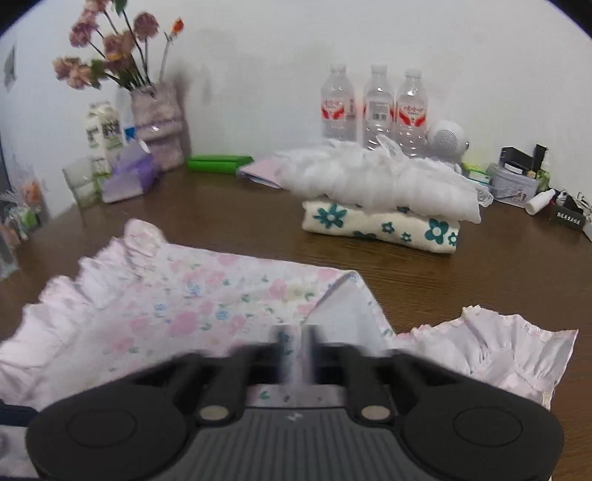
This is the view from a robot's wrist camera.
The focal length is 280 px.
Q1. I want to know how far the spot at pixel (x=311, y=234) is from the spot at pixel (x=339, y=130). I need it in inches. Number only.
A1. 11.6

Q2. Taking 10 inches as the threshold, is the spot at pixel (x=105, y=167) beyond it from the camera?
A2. yes

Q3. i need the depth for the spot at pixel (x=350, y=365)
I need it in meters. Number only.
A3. 0.080

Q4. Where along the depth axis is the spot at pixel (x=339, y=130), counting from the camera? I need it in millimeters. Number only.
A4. 490

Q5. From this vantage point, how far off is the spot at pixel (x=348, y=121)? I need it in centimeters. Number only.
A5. 47.2

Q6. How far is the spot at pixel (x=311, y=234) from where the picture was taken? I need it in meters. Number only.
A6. 0.318

